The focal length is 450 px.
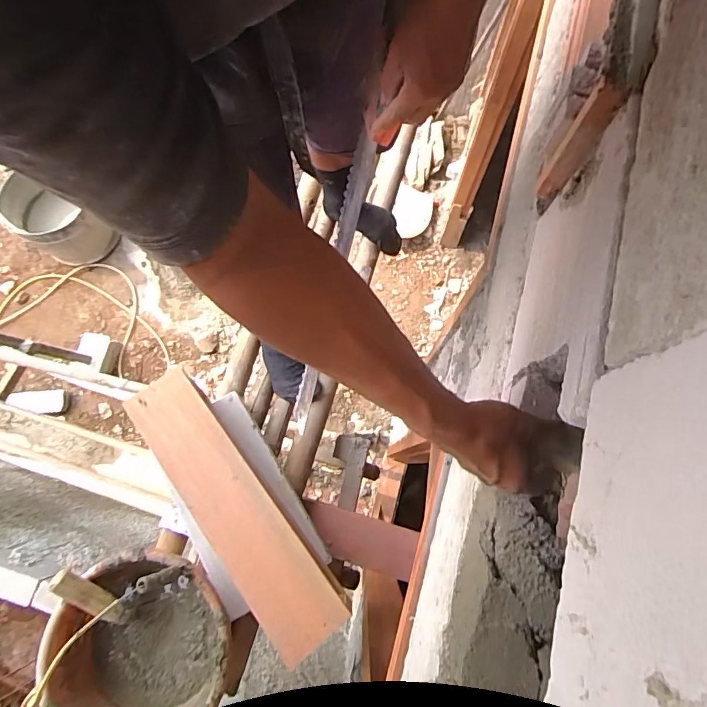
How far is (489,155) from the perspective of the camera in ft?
7.053

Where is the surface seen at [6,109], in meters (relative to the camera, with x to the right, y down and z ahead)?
(-0.125, -0.088, 0.164)

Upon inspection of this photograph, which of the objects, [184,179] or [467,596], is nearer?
[184,179]

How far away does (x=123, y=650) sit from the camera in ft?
2.480

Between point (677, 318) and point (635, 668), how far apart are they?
148 millimetres

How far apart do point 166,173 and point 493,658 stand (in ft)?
1.530

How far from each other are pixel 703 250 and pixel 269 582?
66.1cm

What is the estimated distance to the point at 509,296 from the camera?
555 mm

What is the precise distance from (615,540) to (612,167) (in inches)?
10.50

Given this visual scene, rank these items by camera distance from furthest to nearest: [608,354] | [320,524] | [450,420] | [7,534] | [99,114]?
[7,534], [320,524], [450,420], [608,354], [99,114]

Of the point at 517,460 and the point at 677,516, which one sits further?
the point at 517,460

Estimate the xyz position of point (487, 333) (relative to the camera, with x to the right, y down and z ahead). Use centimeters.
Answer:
(17.6, -2.6, 59.9)

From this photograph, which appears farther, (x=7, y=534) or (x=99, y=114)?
(x=7, y=534)

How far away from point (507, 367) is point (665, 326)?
0.890 ft

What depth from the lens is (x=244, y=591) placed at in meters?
0.655

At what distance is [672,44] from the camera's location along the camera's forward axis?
0.293m

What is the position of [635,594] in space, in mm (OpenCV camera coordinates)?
(116, 99, 187)

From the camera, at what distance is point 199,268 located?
0.841ft

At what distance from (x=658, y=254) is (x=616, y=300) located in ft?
0.131

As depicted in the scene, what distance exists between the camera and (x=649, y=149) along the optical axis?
284mm

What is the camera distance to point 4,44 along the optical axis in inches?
5.76

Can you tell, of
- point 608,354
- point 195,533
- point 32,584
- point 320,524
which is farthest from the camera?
point 32,584

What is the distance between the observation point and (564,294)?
370 millimetres
